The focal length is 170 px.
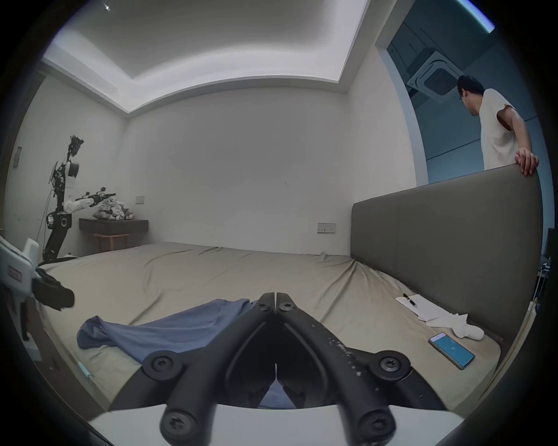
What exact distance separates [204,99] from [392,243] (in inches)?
92.91

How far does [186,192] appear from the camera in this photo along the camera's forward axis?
5.039 ft

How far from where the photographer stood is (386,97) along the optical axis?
0.785 metres

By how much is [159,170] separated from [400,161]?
2.281 meters

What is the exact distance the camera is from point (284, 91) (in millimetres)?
1480

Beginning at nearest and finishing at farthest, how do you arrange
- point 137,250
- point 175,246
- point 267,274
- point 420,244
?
point 420,244
point 267,274
point 137,250
point 175,246

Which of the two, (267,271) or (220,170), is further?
(220,170)

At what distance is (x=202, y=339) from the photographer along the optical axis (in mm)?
320

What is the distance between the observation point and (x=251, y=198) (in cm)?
151.7

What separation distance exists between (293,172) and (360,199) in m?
0.683

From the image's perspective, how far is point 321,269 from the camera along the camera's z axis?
3.315 feet

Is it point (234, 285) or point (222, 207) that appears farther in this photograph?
point (222, 207)

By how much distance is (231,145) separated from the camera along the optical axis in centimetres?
151.0

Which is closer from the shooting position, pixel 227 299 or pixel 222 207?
pixel 227 299

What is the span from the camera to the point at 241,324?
0.071 m

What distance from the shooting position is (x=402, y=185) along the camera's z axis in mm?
794

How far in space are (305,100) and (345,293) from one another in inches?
72.86

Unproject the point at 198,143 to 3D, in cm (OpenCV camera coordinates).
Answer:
(-88.0, -86.4, 151.9)

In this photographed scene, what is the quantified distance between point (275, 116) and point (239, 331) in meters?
1.845

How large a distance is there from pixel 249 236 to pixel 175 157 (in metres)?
1.240

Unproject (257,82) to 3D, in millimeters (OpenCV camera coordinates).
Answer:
(-247, -1593, 1405)

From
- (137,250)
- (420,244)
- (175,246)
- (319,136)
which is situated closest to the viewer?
(420,244)

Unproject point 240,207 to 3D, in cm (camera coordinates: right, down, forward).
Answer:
(-36.5, -14.8, 152.2)
